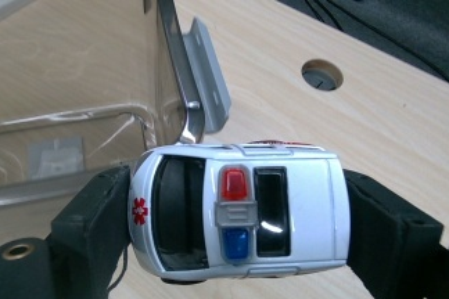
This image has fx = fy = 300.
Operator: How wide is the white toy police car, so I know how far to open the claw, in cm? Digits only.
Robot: 3.4
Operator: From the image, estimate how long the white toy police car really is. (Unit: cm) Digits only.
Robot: 5.9
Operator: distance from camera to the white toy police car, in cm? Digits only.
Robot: 7.3
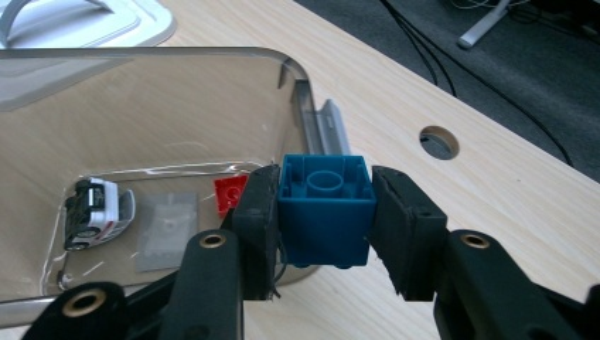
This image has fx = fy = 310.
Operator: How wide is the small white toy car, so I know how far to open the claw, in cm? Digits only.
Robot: 5.4
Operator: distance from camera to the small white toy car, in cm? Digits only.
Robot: 22.8
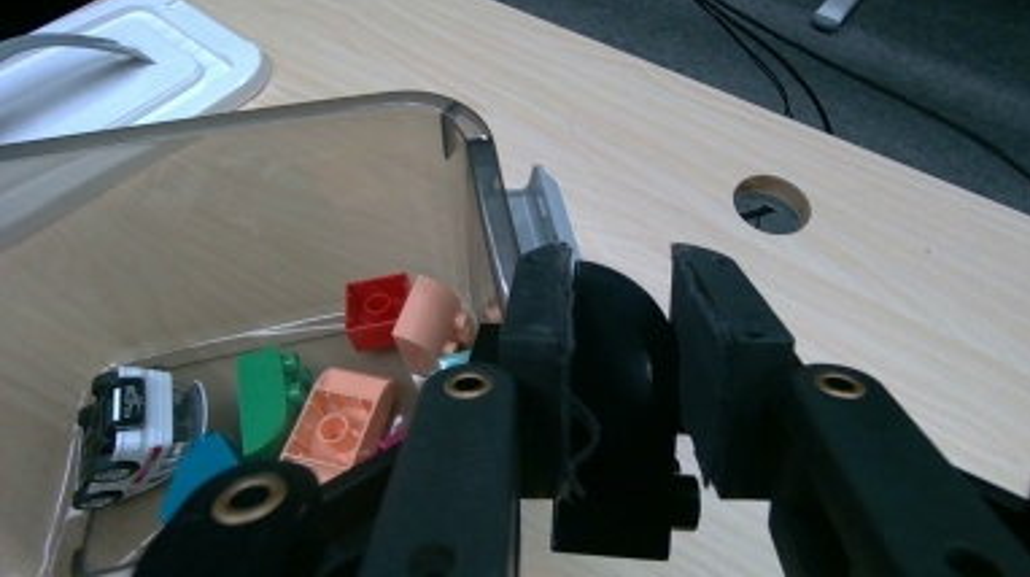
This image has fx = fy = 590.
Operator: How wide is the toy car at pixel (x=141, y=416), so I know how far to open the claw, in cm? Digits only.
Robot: 4.4
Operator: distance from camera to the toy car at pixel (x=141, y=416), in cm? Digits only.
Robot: 23.4
